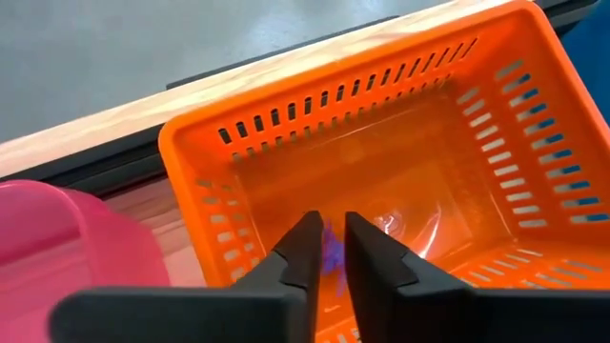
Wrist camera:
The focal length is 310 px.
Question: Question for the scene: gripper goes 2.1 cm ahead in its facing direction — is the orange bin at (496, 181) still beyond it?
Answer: Yes.

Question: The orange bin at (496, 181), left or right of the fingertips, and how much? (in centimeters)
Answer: Right by 8.6 cm.

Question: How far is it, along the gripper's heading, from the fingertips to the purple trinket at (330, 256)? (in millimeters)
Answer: 28 mm.

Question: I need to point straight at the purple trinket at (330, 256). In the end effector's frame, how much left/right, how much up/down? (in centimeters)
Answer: Right by 0.1 cm, down by 3.2 cm.

